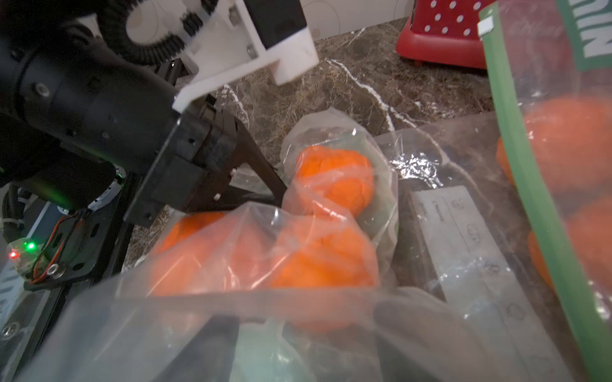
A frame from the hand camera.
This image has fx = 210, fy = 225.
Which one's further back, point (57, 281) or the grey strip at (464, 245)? point (57, 281)
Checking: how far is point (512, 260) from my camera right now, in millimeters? 160
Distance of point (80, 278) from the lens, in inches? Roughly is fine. 8
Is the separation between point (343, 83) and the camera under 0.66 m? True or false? True.
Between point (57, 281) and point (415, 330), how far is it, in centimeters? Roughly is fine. 30
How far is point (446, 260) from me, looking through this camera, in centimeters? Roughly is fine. 17
